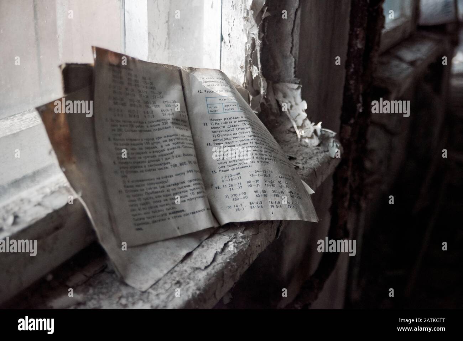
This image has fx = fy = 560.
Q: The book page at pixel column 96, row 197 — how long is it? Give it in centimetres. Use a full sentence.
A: Along its longest axis, the book page at pixel column 96, row 197 measures 18.1 centimeters.
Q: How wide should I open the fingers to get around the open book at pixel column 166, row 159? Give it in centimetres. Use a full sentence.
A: Edge to edge, the open book at pixel column 166, row 159 spans 29.1 centimeters.
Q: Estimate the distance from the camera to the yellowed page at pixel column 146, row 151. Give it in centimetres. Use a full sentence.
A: The yellowed page at pixel column 146, row 151 lies at roughly 54.2 centimeters from the camera.
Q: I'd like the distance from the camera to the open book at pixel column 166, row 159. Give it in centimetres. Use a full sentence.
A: The open book at pixel column 166, row 159 appears at a camera distance of 54.7 centimeters.
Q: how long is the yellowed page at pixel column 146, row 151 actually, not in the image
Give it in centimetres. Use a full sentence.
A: The object referred to as the yellowed page at pixel column 146, row 151 is roughly 18.0 centimeters long.
